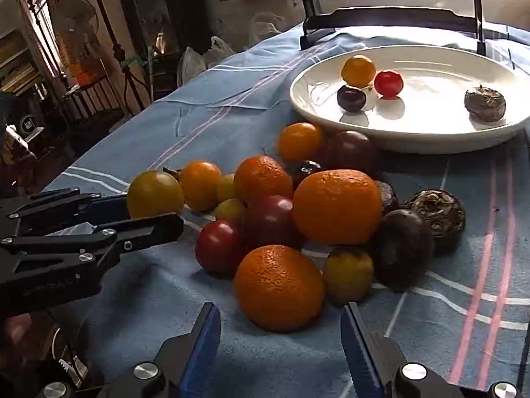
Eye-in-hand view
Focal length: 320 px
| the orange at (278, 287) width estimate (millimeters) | 43 |
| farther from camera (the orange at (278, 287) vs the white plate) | white plate |
